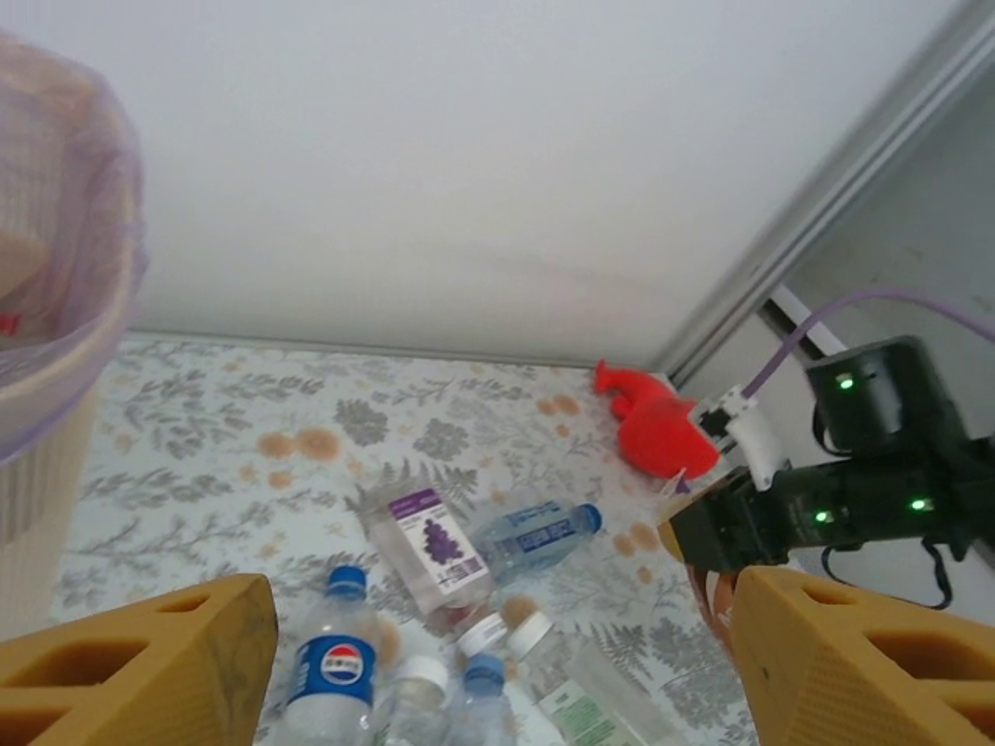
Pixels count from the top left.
> Were the Pepsi bottle at (x=339, y=661) dragged directly toward the gripper, would it drift right or left in this view?
Right
> If the robot was trying to centre the Pepsi bottle at (x=339, y=661), did its aim overshoot to the left?
No
